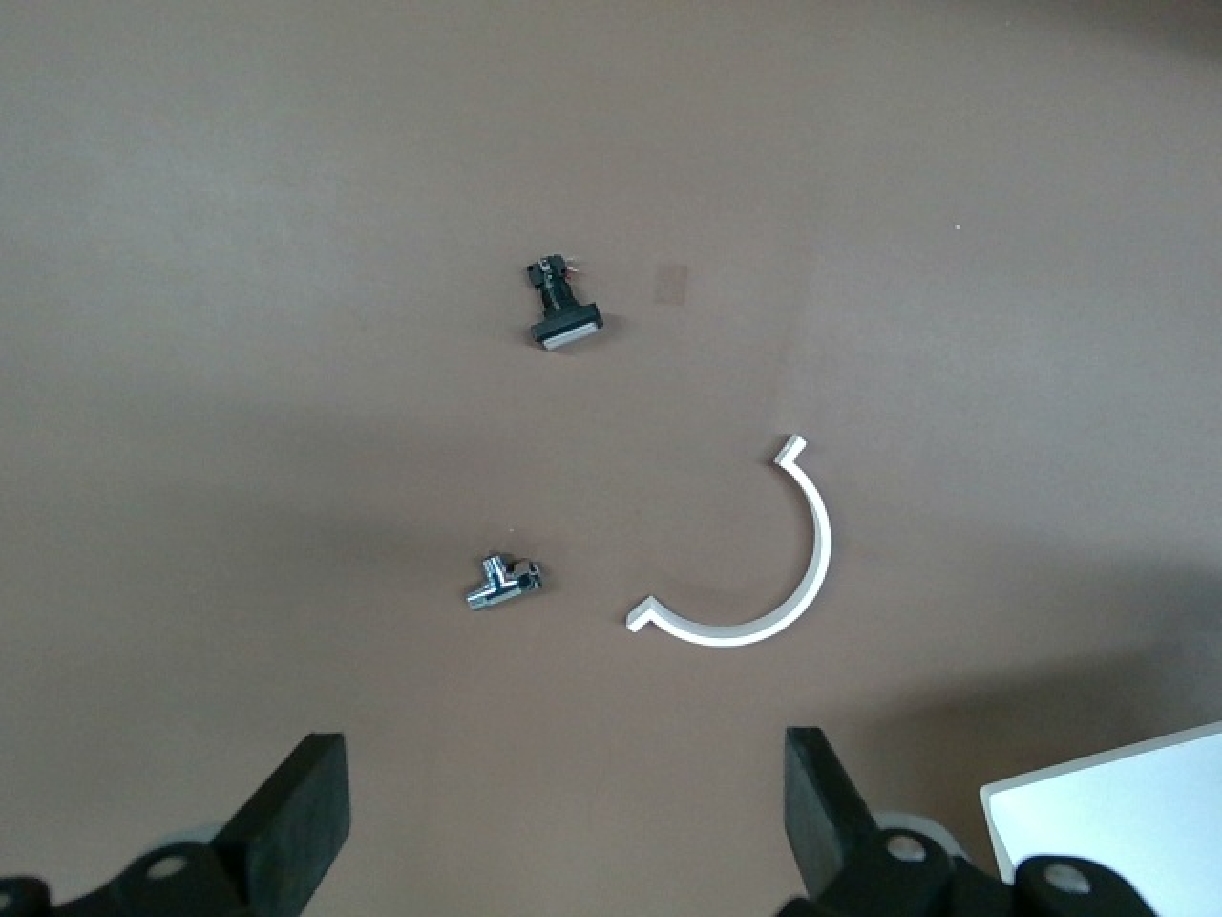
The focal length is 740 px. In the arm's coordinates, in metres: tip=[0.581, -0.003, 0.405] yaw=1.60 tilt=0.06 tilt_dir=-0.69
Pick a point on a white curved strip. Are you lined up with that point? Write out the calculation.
White curved strip: at (652, 612)
Where the gripper would land: (624, 477)
Error right in the picture ≈ 0.020 m
Error up in the picture ≈ -0.101 m
Picture right, in the arm's axes = (cos(yaw), sin(yaw)) = (cos(1.60), sin(1.60)) = (-0.029, 1.000)
Picture up, in the arm's axes = (-sin(yaw), cos(yaw)) = (-1.000, -0.029)
Move = error right × picture right + error up × picture up = 0.020 × (-0.029, 1.000) + (-0.101) × (-1.000, -0.029) = (0.100, 0.023) m
Target = tip + move = (0.581, -0.003) + (0.100, 0.023) = (0.681, 0.020) m
Length of the move = √(0.100² + 0.023²) = 0.103 m
Lined up (within 0.02 m)? 0.103 ≥ 0.02, so no
